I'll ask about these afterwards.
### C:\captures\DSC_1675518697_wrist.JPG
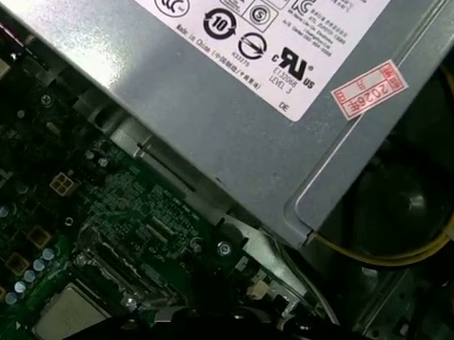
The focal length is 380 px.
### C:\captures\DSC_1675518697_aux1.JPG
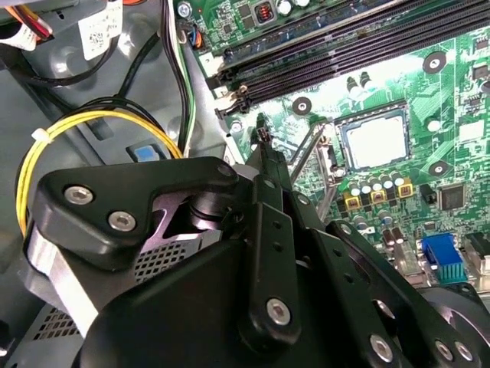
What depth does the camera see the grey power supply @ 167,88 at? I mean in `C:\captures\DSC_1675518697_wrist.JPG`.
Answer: 0.077 m
